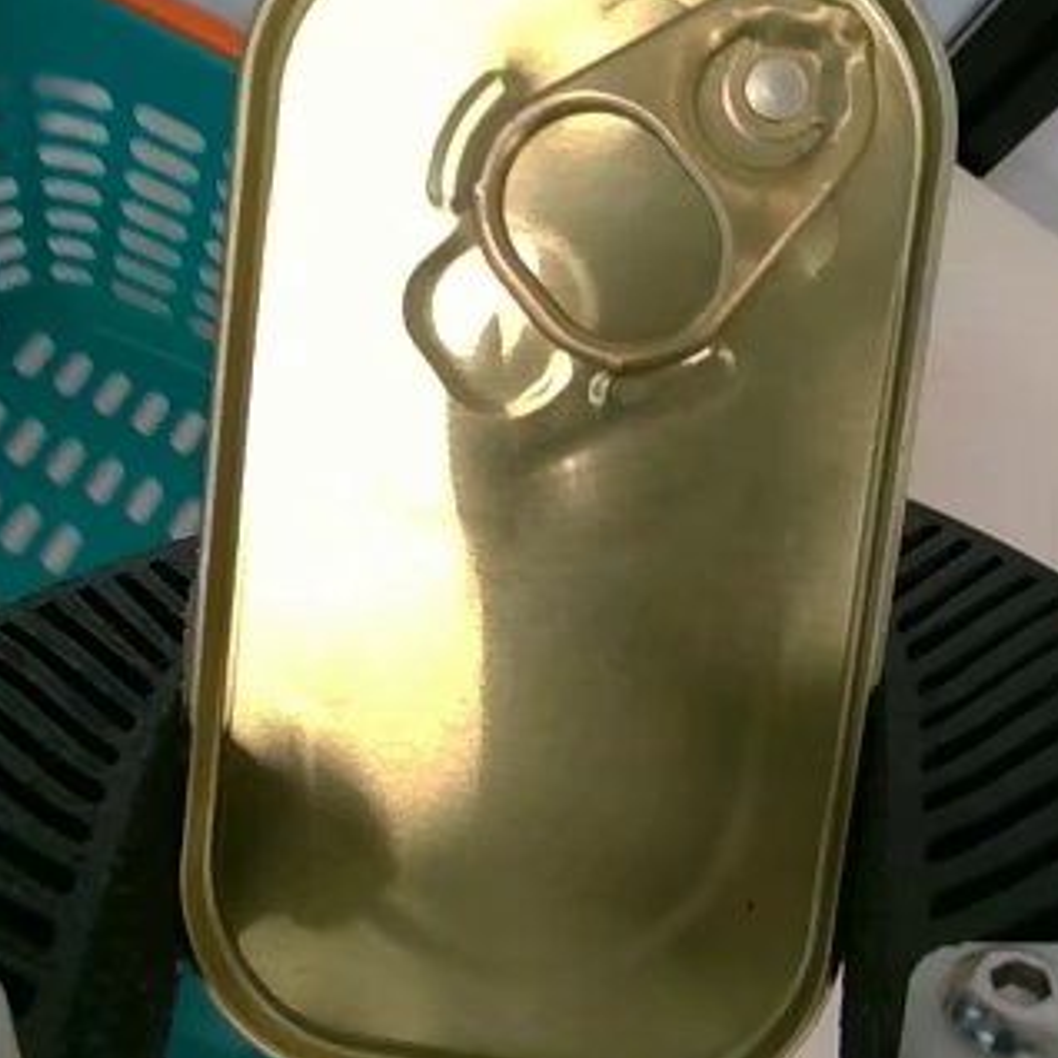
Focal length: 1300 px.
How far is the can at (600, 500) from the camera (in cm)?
9.9
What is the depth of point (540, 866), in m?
0.10
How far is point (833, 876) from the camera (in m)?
0.10
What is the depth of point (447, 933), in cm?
10.0
